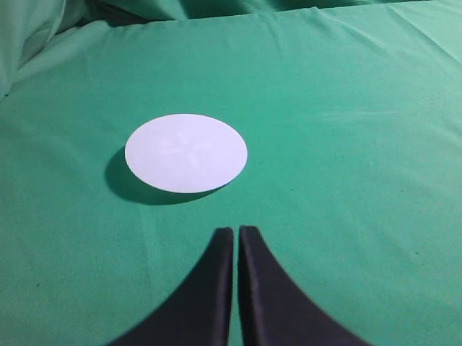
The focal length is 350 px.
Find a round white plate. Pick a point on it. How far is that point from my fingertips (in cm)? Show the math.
Where the fingertips would meet: at (237, 254), depth ≈ 12.0 cm
Round white plate: at (186, 153), depth ≈ 34.6 cm
Ahead = object depth - fingertip depth = 34.6 - 12.0 = 22.6 cm
Right of the fingertips ≈ -4.6 cm
Down from the fingertips ≈ -3.9 cm
Straight-line distance = √(ahead² + right² + down²) = √(22.6² + (-4.6)² + (-3.9)²) = 23.4 cm
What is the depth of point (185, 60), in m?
0.527
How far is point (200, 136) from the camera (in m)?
0.366
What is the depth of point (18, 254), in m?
0.270
